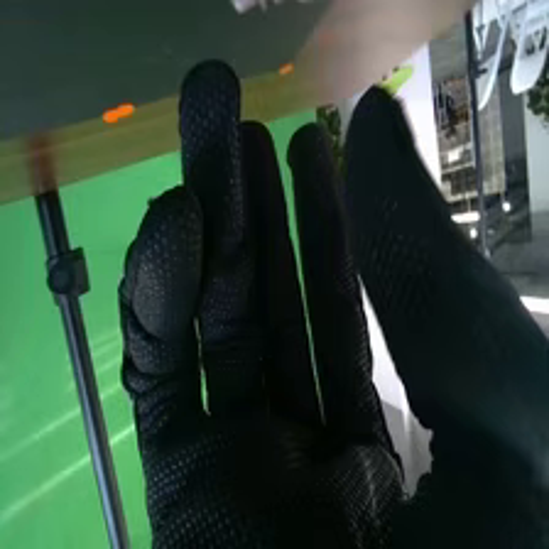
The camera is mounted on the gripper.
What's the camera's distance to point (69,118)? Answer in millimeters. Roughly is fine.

~194 mm

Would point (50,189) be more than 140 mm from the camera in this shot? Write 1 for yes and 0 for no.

1

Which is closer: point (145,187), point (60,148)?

Point (60,148)

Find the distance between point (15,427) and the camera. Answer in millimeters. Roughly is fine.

~951 mm

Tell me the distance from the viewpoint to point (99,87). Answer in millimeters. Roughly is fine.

~177 mm

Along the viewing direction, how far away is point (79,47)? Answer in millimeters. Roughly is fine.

~143 mm

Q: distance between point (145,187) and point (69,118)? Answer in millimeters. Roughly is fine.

~939 mm

